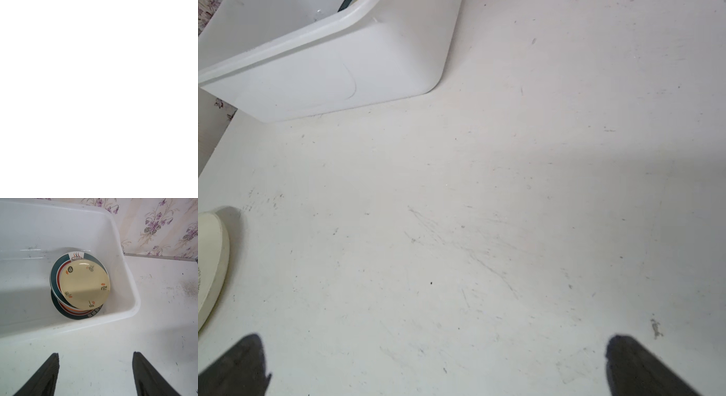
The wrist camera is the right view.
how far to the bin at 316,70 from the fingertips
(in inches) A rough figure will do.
about 15 inches
